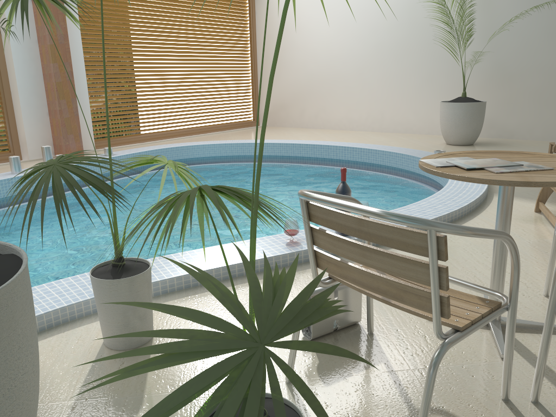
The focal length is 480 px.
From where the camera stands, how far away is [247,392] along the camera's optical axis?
0.64 meters

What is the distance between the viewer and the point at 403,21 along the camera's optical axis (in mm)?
8487

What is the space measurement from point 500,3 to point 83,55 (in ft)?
21.3

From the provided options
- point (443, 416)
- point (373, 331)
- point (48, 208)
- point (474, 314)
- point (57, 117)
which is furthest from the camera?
point (57, 117)

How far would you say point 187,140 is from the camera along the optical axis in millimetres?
8730

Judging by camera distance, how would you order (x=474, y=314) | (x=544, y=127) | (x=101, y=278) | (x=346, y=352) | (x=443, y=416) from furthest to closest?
(x=544, y=127) → (x=101, y=278) → (x=443, y=416) → (x=474, y=314) → (x=346, y=352)

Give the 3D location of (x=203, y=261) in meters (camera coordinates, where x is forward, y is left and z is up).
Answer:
(2.73, 0.42, -0.30)

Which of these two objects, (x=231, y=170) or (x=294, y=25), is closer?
(x=231, y=170)

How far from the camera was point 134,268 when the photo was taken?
79.1 inches

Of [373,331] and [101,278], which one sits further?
[373,331]

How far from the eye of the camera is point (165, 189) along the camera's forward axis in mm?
6073

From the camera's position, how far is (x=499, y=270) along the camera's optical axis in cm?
203

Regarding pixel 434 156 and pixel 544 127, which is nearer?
pixel 434 156

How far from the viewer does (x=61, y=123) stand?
22.6 ft

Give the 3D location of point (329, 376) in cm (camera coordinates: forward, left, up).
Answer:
(179, -19, -63)

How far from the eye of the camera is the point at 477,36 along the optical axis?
25.6 ft

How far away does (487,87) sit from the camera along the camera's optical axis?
787cm

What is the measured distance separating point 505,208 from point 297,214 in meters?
2.95

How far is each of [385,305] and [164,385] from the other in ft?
3.62

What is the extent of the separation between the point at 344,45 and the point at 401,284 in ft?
28.3

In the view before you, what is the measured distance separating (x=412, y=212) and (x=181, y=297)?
1913 mm

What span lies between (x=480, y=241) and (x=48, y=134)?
20.5 ft

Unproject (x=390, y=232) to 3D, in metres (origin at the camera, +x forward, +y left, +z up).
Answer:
(1.36, -0.32, -0.07)
